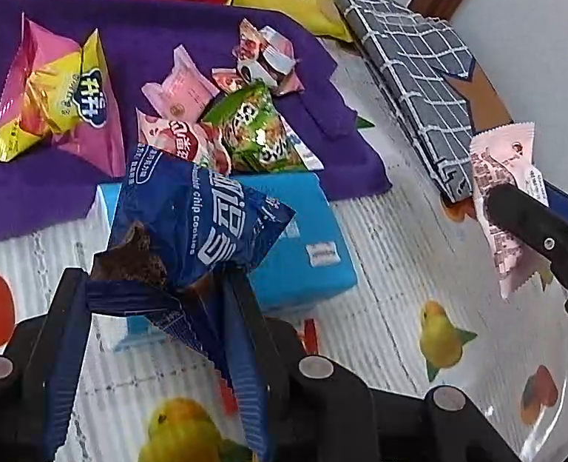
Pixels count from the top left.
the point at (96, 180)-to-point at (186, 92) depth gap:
0.05 m
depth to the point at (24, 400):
0.06 m
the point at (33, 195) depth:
0.24 m
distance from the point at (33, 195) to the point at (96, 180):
0.06 m
